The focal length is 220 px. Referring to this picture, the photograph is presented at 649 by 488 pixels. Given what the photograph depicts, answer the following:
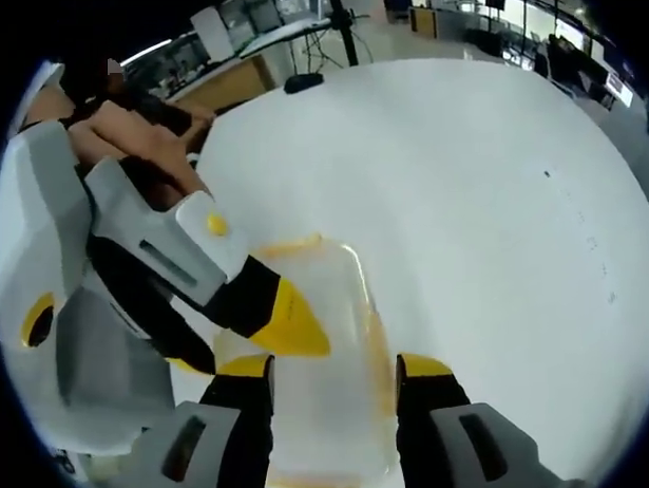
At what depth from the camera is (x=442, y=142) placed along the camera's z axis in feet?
0.868

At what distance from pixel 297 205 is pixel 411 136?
194 mm

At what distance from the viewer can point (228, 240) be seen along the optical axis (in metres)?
0.065

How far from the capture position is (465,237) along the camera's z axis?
0.199m

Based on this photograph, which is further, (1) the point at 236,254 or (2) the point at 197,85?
(2) the point at 197,85

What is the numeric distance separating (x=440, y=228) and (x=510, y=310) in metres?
0.114

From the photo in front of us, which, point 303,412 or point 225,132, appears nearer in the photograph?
point 303,412

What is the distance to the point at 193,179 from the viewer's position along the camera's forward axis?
0.256 ft

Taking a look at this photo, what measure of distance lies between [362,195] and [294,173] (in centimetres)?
10.7

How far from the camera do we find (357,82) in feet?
1.332

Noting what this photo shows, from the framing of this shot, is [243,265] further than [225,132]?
No

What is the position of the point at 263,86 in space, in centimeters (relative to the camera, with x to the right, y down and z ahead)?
(-49.8, -125.9, 140.9)

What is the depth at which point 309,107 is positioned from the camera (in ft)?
1.278

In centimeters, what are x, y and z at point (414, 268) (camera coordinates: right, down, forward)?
(8.6, 2.4, 20.1)

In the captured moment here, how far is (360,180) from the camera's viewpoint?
265 millimetres

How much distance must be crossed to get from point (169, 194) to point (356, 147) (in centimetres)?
27.7

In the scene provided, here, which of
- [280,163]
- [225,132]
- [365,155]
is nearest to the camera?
[365,155]

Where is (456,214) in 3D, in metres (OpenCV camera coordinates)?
(0.144, -0.033, 0.212)

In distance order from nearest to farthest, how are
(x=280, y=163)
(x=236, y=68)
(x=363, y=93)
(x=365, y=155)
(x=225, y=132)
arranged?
(x=365, y=155), (x=280, y=163), (x=363, y=93), (x=225, y=132), (x=236, y=68)

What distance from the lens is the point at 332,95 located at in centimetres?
39.4

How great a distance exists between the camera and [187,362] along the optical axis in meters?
0.109

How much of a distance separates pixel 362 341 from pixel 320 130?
1.042ft

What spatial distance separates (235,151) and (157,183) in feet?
1.203
